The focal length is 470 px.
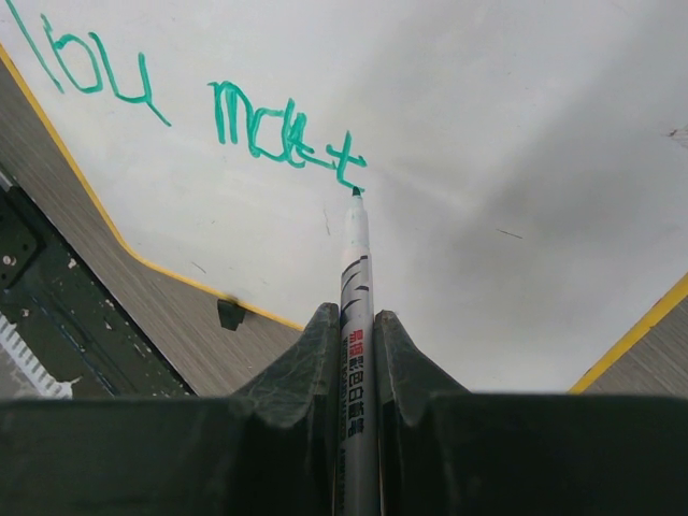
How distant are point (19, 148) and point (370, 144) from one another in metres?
0.43

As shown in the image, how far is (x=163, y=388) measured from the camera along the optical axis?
428mm

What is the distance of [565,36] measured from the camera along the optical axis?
0.13 m

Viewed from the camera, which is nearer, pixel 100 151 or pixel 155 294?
pixel 100 151

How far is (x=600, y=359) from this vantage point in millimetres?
225

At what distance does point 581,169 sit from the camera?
0.507ft

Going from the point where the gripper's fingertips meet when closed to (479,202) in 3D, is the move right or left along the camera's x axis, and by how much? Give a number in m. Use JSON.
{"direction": "right", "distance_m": 0.050}

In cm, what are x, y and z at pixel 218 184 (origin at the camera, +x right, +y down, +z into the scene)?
(-6.8, -4.0, 25.8)

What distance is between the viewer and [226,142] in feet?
0.75

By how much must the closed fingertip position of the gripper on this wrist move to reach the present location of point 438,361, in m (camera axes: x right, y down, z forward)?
(0.057, 0.048, 0.152)

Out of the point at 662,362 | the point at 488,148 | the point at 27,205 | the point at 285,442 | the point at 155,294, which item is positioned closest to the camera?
the point at 285,442

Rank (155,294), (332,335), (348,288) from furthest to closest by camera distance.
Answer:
(155,294)
(348,288)
(332,335)

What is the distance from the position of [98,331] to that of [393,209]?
0.36 m

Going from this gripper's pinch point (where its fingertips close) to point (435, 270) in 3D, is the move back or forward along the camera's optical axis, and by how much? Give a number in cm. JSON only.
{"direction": "forward", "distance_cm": 8.2}

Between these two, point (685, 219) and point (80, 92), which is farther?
point (80, 92)

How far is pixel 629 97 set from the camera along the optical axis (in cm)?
13.2

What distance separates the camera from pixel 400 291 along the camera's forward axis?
0.850ft

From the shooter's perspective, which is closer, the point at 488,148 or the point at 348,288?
the point at 348,288

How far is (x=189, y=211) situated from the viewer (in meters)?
0.29

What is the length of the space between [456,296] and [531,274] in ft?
0.15

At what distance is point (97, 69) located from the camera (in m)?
0.23

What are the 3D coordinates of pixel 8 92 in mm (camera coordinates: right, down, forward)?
(-327, -161, 469)

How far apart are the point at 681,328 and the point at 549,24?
0.892 ft

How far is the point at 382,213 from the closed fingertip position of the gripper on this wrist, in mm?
81

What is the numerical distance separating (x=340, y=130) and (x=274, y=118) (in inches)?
1.25

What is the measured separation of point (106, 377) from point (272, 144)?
0.34 m

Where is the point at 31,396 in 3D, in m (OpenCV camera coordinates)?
(-0.309, 0.137, 0.471)
